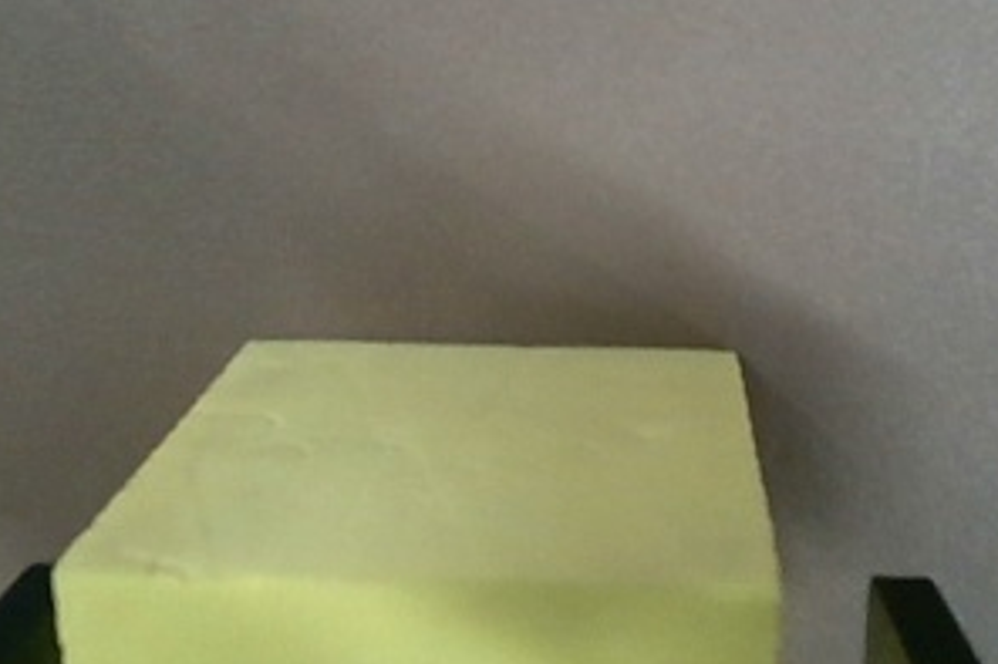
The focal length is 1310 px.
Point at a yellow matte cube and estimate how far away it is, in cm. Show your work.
Location: (426, 618)
Edge pixels: (62, 642), (777, 642)
Apparent size = 777 − 62 = 715 px
Physical size ≈ 6.0 cm
Distance = focal length × physical size / apparent size = 1310 × 6.0 / 715 = 11.0 cm
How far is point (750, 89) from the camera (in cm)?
16.0
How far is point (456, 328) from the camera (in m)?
0.169
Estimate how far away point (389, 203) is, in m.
0.166
